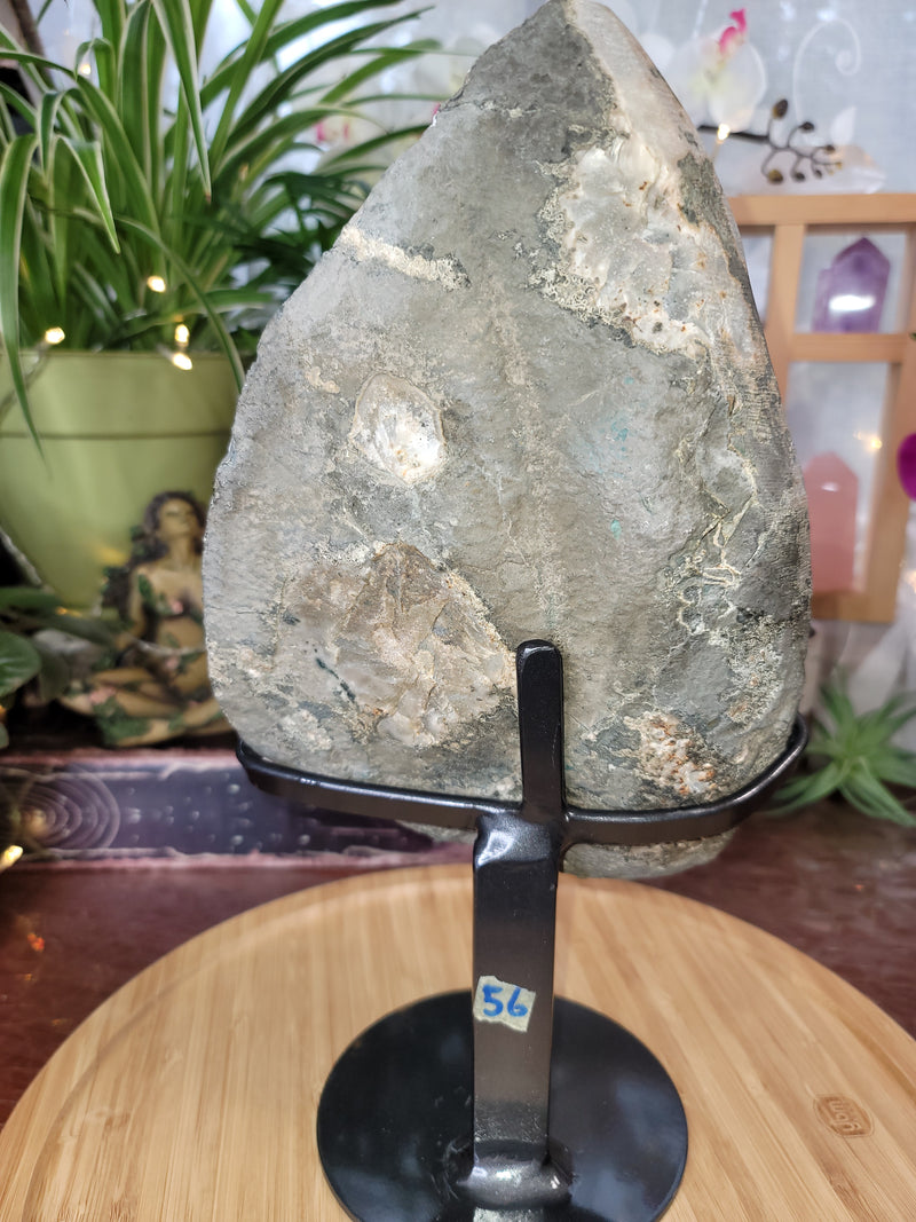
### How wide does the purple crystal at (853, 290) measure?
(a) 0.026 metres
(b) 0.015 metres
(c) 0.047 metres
(c)

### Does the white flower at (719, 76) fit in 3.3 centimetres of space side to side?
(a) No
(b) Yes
(a)

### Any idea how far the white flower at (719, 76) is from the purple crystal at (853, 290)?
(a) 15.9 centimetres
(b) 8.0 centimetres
(a)

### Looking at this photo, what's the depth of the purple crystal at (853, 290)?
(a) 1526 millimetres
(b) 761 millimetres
(b)

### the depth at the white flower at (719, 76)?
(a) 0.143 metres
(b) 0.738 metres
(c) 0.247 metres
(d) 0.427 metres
(b)

